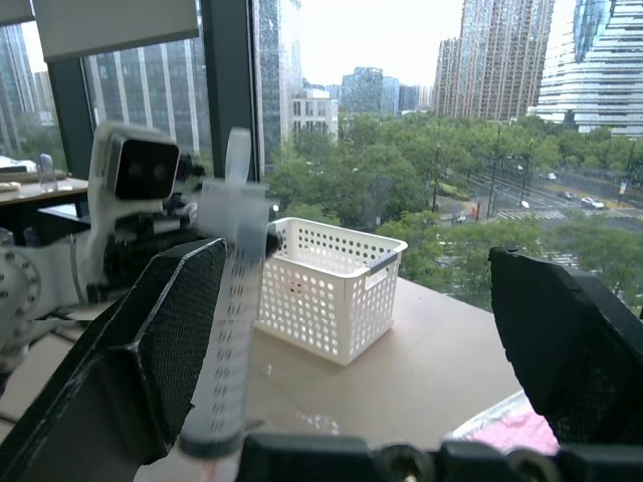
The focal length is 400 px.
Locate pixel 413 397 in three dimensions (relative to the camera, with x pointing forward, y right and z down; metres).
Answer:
(0.435, 0.107, 0.170)

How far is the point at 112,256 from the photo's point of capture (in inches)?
9.33

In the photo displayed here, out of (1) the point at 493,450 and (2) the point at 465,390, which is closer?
(1) the point at 493,450

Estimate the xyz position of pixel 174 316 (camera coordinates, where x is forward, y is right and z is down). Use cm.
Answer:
(7.1, -2.5, 1.3)

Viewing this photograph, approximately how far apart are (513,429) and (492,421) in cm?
1.9

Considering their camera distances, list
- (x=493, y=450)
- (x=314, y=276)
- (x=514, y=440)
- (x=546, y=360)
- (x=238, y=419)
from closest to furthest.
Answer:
(x=493, y=450) < (x=546, y=360) < (x=238, y=419) < (x=514, y=440) < (x=314, y=276)

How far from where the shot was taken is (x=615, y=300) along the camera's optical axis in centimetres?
6.9

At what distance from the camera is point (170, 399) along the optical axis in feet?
0.226

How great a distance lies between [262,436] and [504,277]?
0.067 metres

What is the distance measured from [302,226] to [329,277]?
0.637 feet

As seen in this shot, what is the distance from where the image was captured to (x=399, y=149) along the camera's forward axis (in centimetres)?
99.7

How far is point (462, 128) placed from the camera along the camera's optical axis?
90.6 centimetres

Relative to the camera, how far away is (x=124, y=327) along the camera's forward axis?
0.201 feet

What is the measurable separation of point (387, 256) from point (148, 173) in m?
0.335

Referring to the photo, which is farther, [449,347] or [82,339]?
[449,347]

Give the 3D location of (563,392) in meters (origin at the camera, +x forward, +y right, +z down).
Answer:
(0.071, 0.044, 0.027)

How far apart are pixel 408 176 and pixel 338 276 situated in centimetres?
61.0

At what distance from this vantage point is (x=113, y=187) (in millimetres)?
234

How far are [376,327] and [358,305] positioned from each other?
6.3 cm

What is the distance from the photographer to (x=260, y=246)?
0.206 metres

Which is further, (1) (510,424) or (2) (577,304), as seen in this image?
(1) (510,424)

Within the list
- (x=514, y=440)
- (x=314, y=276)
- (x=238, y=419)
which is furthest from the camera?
(x=314, y=276)

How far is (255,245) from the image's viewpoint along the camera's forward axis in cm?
20.5
